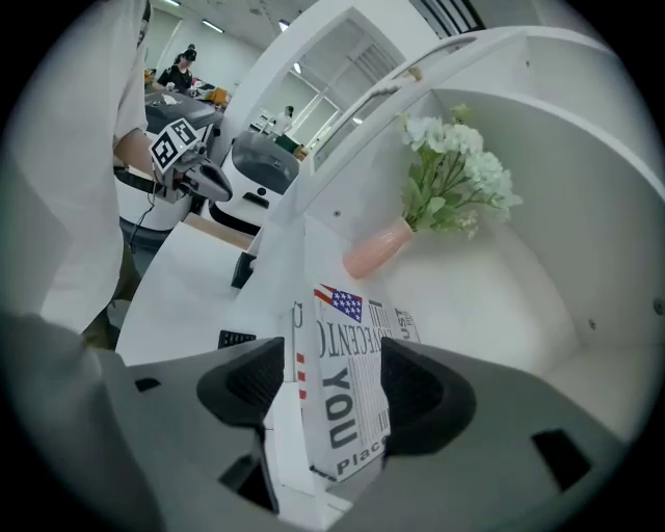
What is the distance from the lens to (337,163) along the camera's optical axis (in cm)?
22.8

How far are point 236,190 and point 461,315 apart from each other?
1.075 m

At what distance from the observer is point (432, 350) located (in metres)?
0.061

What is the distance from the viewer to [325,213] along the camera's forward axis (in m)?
0.301

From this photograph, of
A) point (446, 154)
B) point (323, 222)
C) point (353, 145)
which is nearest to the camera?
point (446, 154)

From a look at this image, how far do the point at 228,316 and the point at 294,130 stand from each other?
4.887 meters

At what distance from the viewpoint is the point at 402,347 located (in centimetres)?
7.0

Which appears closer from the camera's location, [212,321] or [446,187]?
[446,187]

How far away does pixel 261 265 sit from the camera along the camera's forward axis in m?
0.411

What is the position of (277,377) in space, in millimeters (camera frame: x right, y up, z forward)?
(-34, -71, 83)

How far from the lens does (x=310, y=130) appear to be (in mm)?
3519

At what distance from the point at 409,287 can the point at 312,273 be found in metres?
0.220

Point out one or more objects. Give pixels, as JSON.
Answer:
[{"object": "book", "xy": [349, 364]}]

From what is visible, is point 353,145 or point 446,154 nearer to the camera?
point 446,154

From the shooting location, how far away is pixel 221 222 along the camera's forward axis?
0.879m

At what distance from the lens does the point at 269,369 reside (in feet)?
0.248

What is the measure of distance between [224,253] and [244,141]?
0.690 metres

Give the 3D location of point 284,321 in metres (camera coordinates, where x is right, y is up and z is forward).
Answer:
(-0.209, -0.249, 0.647)
